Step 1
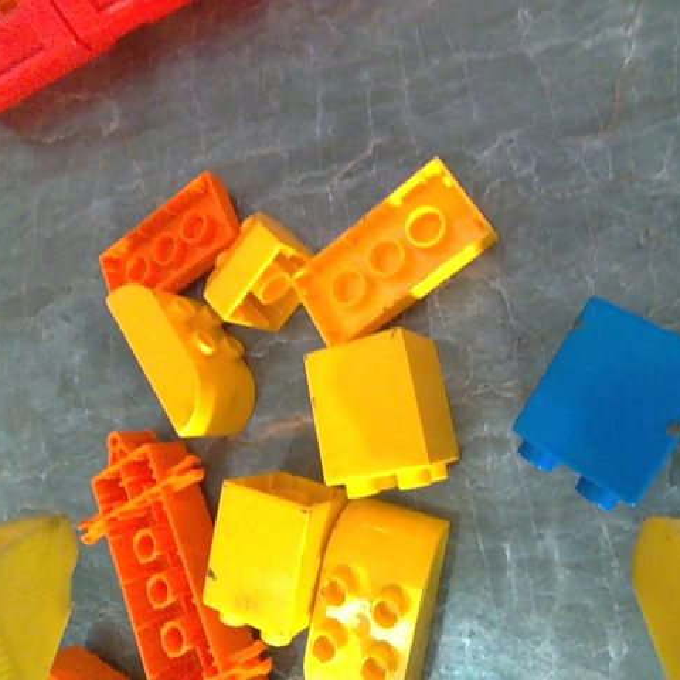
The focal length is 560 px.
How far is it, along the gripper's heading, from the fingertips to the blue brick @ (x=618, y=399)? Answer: 0.039 m
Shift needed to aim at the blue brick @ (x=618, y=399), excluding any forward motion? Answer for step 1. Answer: 0.060 m to the right / 0.004 m up
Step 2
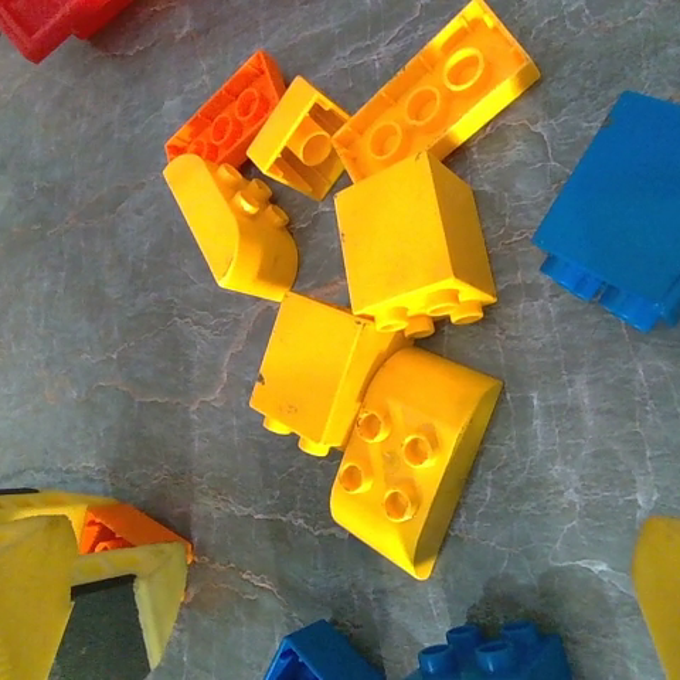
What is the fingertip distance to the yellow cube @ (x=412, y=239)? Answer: 0.083 m
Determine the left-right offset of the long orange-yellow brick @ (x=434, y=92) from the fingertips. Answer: 0.025 m to the right
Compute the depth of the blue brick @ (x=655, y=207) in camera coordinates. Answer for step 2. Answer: 0.114 m
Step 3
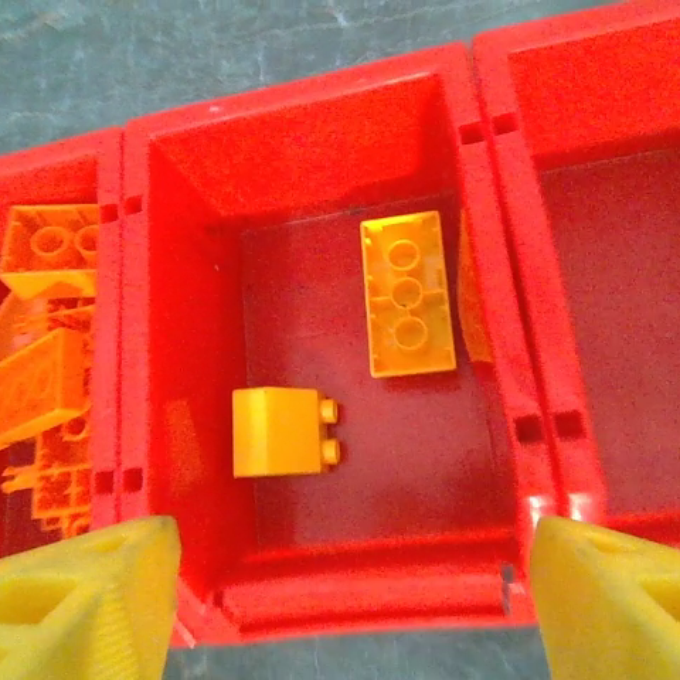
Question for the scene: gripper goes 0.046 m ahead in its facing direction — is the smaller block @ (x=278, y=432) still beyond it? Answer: yes
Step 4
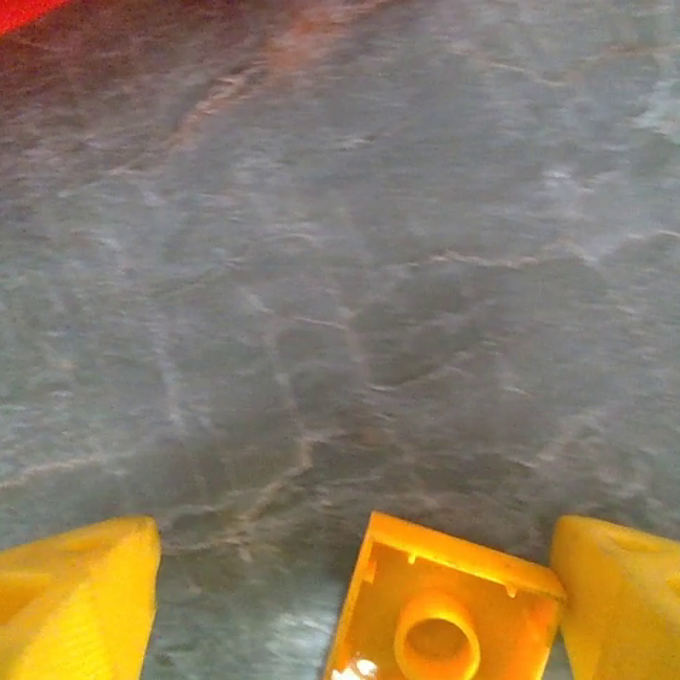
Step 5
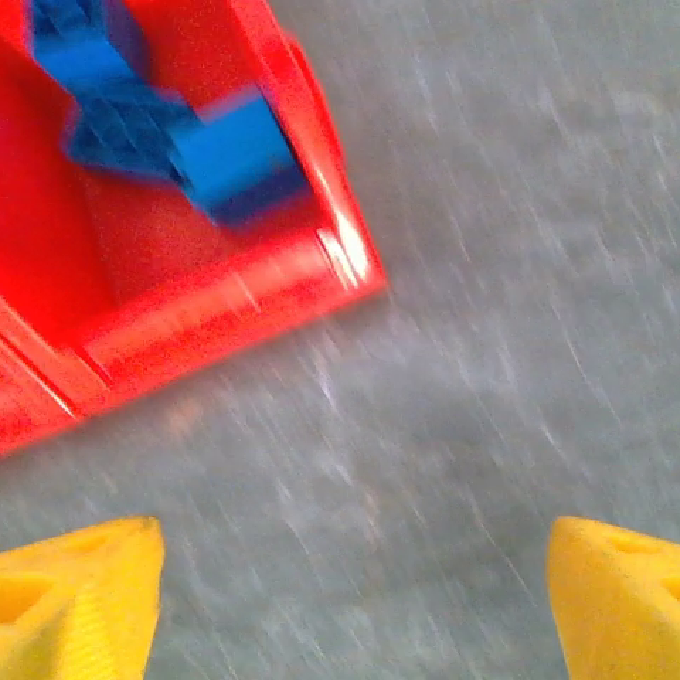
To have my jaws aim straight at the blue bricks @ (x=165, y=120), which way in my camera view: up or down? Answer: up
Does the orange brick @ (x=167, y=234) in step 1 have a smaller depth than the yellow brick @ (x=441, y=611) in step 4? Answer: no
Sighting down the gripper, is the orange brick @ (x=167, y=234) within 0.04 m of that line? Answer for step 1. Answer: no
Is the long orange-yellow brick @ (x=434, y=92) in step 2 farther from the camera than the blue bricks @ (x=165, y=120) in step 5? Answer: no
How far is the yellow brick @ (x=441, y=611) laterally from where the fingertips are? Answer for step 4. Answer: 0.014 m to the right
